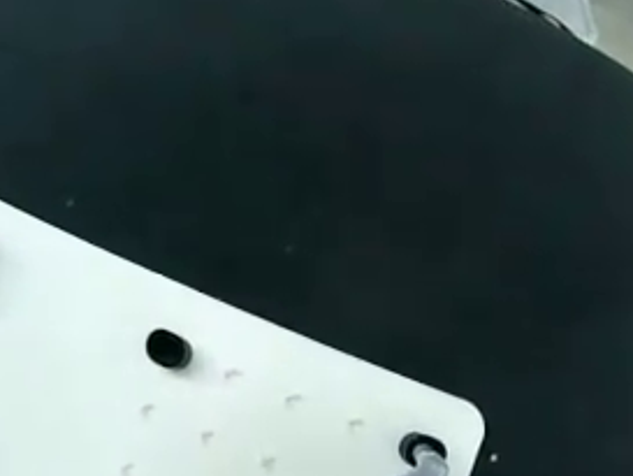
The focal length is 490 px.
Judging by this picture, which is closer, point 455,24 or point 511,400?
point 511,400

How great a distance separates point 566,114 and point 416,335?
4.79 inches

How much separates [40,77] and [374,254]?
0.529 feet

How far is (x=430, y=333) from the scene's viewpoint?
0.512ft

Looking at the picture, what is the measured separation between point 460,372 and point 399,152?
8.2cm

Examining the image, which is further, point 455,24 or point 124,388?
point 455,24

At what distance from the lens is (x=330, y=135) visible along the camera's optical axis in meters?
0.177

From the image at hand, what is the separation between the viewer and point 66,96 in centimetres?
17.8

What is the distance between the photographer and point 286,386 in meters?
0.140

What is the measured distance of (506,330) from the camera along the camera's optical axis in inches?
6.21

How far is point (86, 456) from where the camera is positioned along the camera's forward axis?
129mm

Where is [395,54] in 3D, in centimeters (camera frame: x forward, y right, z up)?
(19.2, 3.0, 7.7)

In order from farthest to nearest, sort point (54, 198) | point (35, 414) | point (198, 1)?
1. point (198, 1)
2. point (54, 198)
3. point (35, 414)

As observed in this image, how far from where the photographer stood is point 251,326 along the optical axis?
0.145m

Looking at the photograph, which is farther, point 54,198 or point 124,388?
point 54,198

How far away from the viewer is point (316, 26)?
19.4 cm

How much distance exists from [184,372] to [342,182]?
83 mm

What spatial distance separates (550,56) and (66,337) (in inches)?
9.02

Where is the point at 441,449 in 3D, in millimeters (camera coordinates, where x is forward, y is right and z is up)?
(125, 35, -59)

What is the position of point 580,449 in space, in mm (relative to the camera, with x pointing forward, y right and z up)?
(145, 94, -75)

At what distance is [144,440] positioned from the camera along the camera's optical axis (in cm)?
13.2

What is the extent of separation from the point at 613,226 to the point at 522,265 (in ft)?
0.165

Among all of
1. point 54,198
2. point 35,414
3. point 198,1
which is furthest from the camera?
point 198,1
